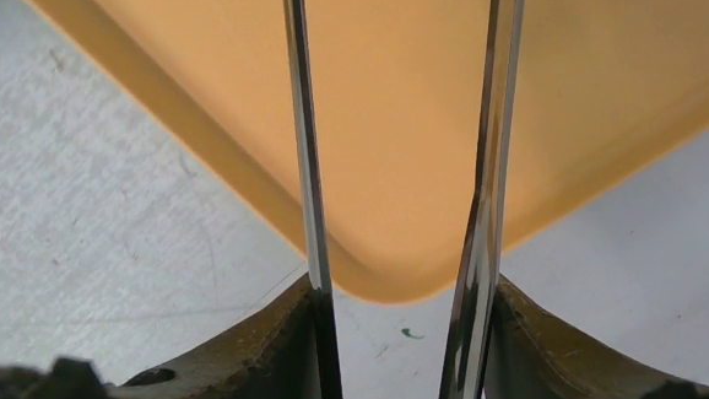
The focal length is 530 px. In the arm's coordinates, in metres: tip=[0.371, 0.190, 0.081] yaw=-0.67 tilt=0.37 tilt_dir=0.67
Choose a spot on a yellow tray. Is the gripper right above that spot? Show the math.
Yellow tray: pixel (682, 7)
Going straight down, the gripper lands at: (386, 165)
Offset right in the picture ≈ 0.110 m
Offset up in the picture ≈ 0.056 m
Picture right, in the arm's axes = (cos(yaw), sin(yaw)) = (cos(-0.67), sin(-0.67)) = (0.784, -0.621)
Picture up, in the arm's axes = (-sin(yaw), cos(yaw)) = (0.621, 0.784)
Move = offset right × picture right + offset up × picture up = 0.110 × (0.784, -0.621) + 0.056 × (0.621, 0.784) = (0.121, -0.024) m
Target = tip + move = (0.371, 0.190) + (0.121, -0.024) = (0.492, 0.166) m
Length of the move = √(0.121² + (-0.024)²) = 0.123 m
Lined up (within 0.02 m)? 0.123 ≥ 0.02, so no
